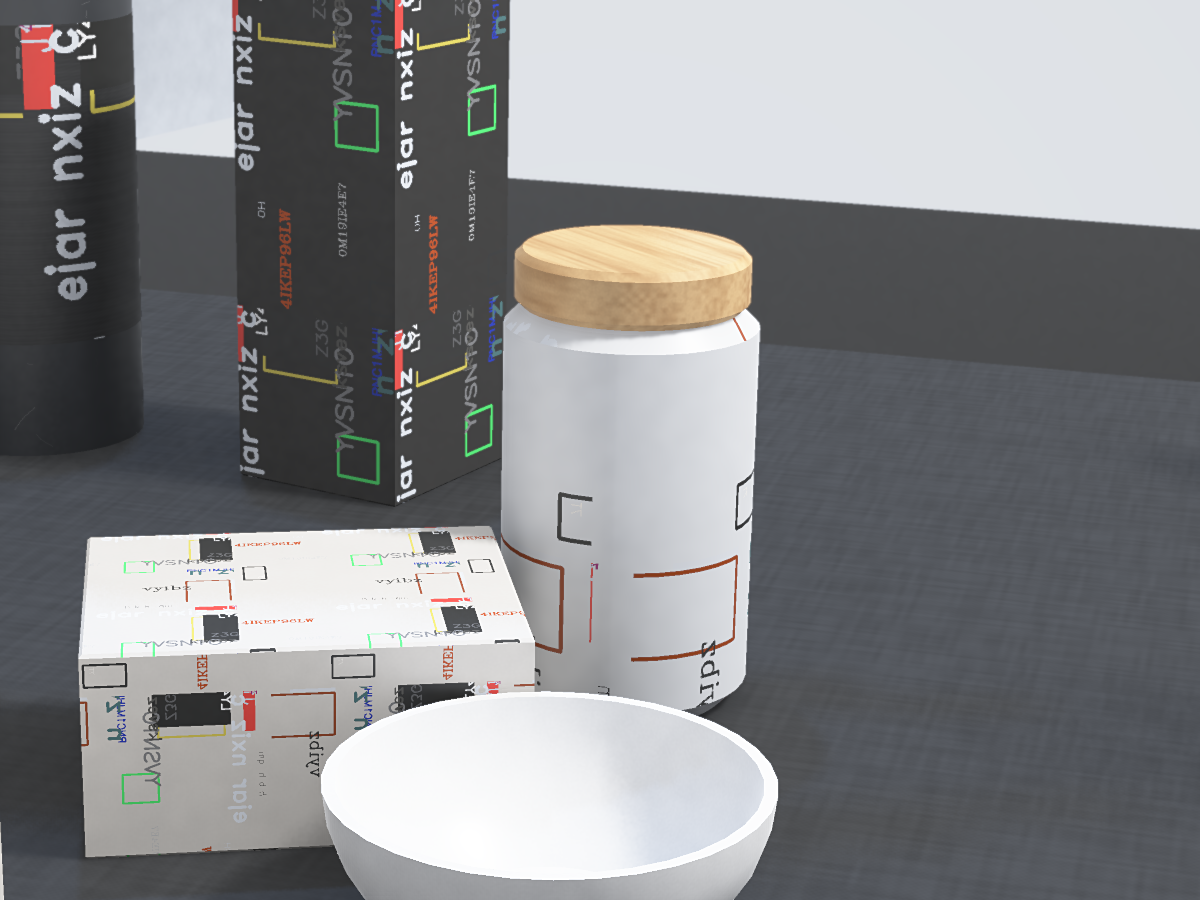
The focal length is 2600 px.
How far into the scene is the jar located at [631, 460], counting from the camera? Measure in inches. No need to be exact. 26 in
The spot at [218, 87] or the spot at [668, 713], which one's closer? The spot at [668, 713]
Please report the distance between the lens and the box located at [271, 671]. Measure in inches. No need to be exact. 24 in
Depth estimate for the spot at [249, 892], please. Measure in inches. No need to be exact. 23 in
